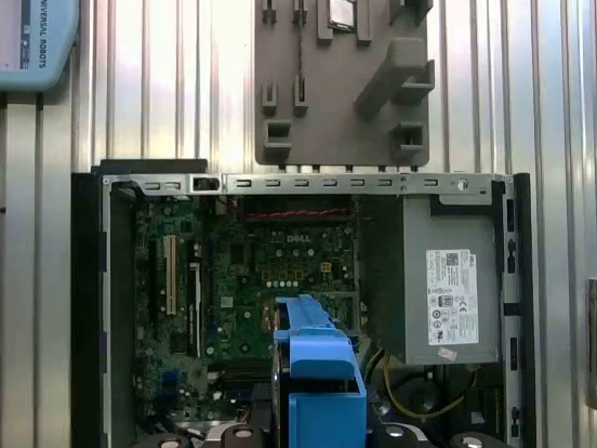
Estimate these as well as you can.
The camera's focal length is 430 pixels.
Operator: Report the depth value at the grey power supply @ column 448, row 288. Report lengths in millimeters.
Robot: I'd estimate 354 mm.
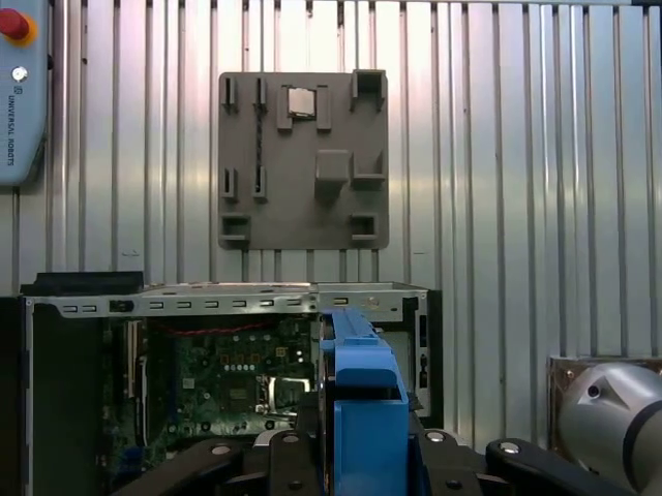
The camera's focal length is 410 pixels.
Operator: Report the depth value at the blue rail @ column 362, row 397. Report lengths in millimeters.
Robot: I'd estimate 117 mm.
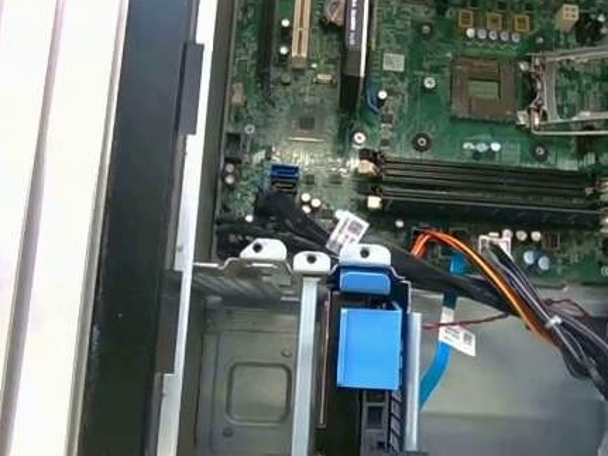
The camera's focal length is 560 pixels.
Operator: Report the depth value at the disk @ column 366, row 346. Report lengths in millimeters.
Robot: I'd estimate 182 mm.
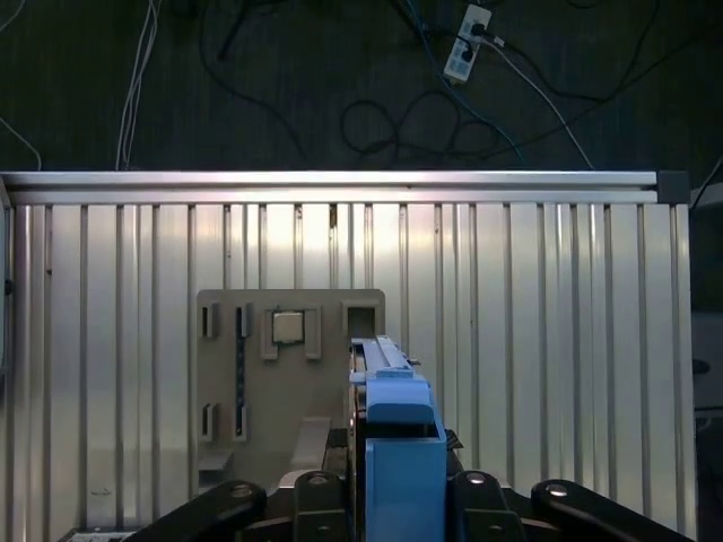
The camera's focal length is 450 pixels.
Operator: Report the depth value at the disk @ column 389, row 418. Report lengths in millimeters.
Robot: I'd estimate 124 mm.
